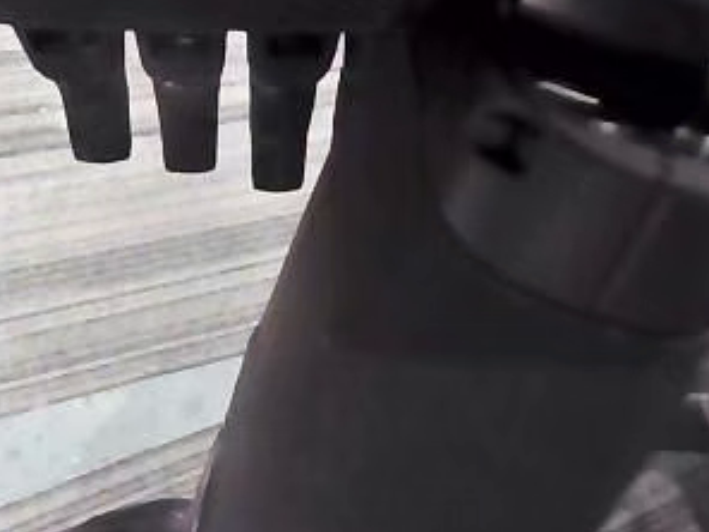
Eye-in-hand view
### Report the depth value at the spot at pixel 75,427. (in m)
0.616 m

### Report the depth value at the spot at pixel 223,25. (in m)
0.070 m

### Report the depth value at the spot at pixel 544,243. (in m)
0.063 m

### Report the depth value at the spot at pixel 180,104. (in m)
0.122 m

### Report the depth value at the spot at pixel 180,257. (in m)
0.687 m

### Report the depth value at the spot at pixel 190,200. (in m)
0.704 m

